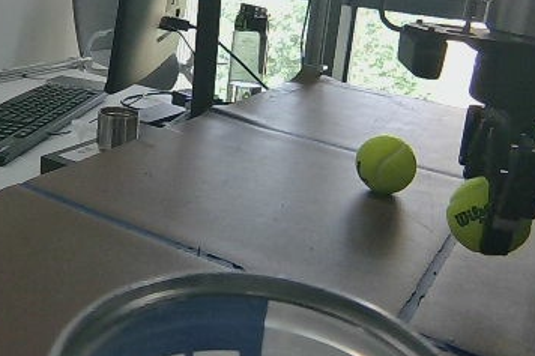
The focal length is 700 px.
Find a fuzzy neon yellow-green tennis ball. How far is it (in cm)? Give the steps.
Location: (386, 167)
Edge pixels: (356, 164), (415, 164)
Size in the image = 415 - 356 = 59 px
Real size: about 6.3 cm
Distance = focal length * real size / size in the image = 700 * 6.3 / 59 = 74.7 cm
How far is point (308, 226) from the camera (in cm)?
70.2
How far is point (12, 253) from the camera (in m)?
0.595
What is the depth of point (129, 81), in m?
1.075
